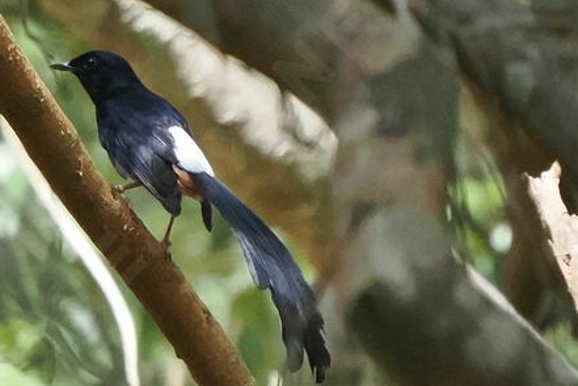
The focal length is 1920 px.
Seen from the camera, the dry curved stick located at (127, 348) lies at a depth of 1.2 meters.
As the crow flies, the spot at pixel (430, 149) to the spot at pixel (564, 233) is 0.1 meters.
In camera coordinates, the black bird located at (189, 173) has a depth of 1.2 meters.
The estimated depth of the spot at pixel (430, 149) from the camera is 1.2 meters.
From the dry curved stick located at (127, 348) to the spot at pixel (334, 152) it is 0.2 meters.
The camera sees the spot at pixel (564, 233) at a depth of 1.3 meters.
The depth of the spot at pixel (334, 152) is 1.2 meters.
